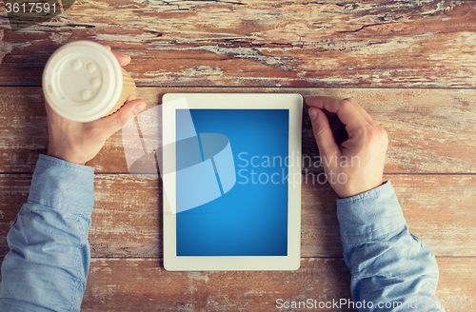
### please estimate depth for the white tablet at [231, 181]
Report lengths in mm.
484 millimeters

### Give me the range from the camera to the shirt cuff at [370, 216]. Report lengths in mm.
450 millimeters

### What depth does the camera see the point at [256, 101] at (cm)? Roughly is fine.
48 centimeters

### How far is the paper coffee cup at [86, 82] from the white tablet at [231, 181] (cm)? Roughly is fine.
23 centimeters

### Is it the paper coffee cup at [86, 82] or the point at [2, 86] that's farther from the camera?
The point at [2, 86]

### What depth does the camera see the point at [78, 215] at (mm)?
443 millimeters

